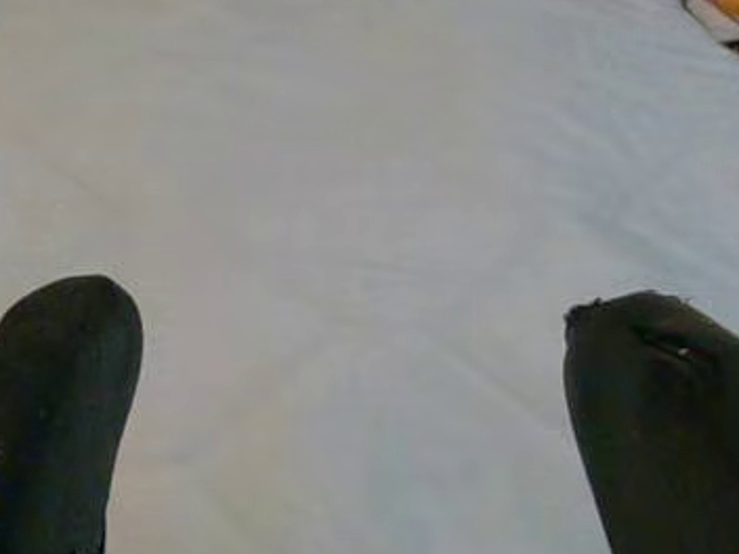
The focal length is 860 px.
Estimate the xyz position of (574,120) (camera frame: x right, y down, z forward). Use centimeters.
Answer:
(10.1, -7.8, 43.8)

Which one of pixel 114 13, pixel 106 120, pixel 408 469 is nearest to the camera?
pixel 408 469

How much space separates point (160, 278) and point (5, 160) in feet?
0.359

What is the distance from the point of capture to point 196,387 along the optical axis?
0.300m

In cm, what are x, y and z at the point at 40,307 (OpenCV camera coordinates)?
(-3.5, 0.3, 8.9)

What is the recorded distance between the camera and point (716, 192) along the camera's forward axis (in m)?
0.402

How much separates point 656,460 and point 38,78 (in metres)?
0.420

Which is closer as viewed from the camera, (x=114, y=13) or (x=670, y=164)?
(x=670, y=164)

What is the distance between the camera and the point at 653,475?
3.29 inches

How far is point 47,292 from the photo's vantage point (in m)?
0.093

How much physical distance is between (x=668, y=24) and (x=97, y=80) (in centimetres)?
32.8

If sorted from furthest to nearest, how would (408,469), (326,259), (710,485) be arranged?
(326,259), (408,469), (710,485)

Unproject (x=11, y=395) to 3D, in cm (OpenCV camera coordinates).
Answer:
(-3.0, 1.0, 7.0)

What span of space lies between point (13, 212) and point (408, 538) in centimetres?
21.3

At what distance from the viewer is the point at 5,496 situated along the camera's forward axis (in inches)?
2.36

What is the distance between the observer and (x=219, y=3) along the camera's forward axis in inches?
19.94

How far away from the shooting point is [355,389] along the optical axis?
308 millimetres

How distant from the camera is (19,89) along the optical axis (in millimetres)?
422

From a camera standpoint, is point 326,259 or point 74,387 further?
point 326,259

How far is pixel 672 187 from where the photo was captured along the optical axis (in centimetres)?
40.3

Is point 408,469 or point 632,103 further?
point 632,103

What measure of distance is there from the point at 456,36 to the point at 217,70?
140 mm

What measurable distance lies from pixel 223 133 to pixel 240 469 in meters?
0.187
